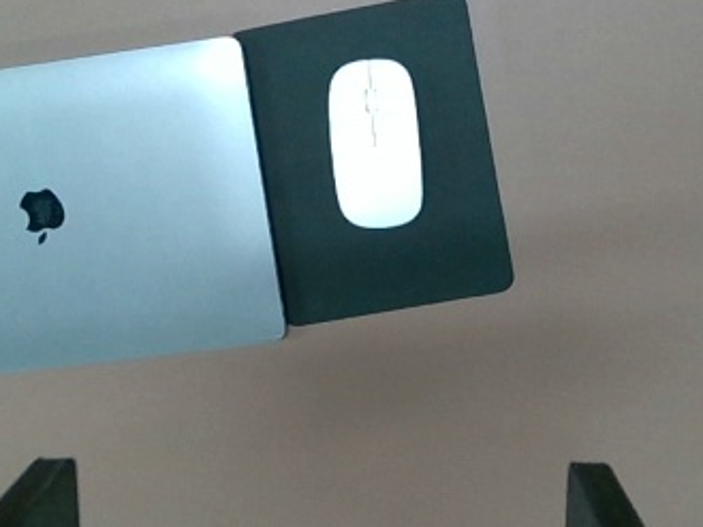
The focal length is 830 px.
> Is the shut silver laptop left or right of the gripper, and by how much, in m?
Just about 0.210 m left.
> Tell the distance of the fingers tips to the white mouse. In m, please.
I'd put it at 0.400 m.
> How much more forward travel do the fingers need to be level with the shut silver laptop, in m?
Around 0.397 m to go.
